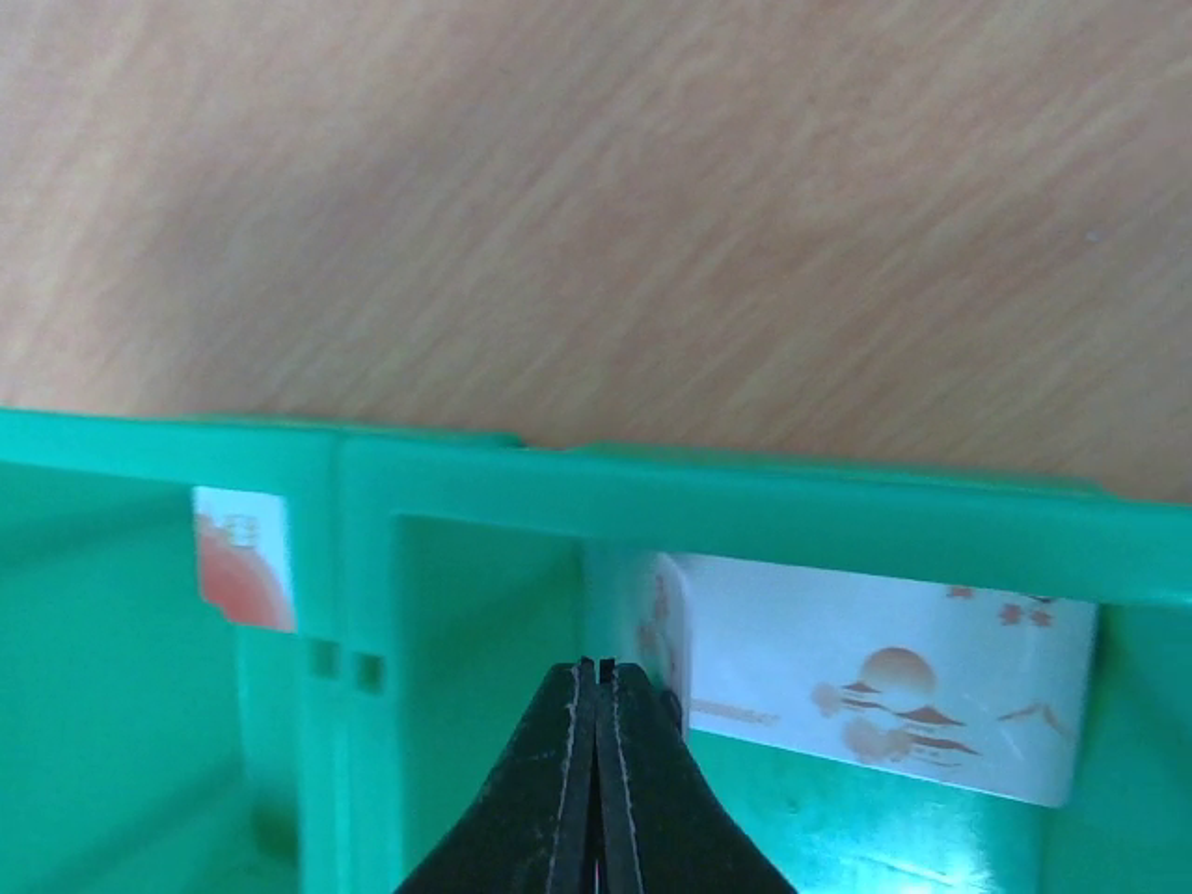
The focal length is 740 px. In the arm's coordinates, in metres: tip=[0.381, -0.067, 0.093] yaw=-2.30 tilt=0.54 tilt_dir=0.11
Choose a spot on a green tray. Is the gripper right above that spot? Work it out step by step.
Green tray: pixel (745, 492)
Where the gripper would land: (707, 590)
Error right in the image ~ 0.019 m
Error up in the image ~ 0.029 m
Image right, in the arm's axes = (cos(yaw), sin(yaw)) = (cos(-2.30), sin(-2.30)) = (-0.666, -0.746)
Image up, in the arm's axes = (-sin(yaw), cos(yaw)) = (0.746, -0.666)
Move = error right * image right + error up * image up = 0.019 * (-0.666, -0.746) + 0.029 * (0.746, -0.666) = (0.009, -0.033) m
Target = tip + move = (0.381, -0.067) + (0.009, -0.033) = (0.390, -0.100) m
Length of the move = sqrt(0.009**2 + (-0.033)**2) = 0.034 m
Lined up (within 0.02 m)? 0.034 >= 0.02, so no
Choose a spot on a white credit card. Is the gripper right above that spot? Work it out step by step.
White credit card: pixel (885, 680)
Where the gripper would land: (707, 590)
Error right in the image ~ 0.033 m
Error up in the image ~ -0.013 m
Image right, in the arm's axes = (cos(yaw), sin(yaw)) = (cos(-2.30), sin(-2.30)) = (-0.666, -0.746)
Image up, in the arm's axes = (-sin(yaw), cos(yaw)) = (0.746, -0.666)
Move = error right * image right + error up * image up = 0.033 * (-0.666, -0.746) + (-0.013) * (0.746, -0.666) = (-0.032, -0.016) m
Target = tip + move = (0.381, -0.067) + (-0.032, -0.016) = (0.349, -0.083) m
Length of the move = sqrt((-0.032)**2 + (-0.016)**2) = 0.036 m
Lined up (within 0.02 m)? 0.036 >= 0.02, so no
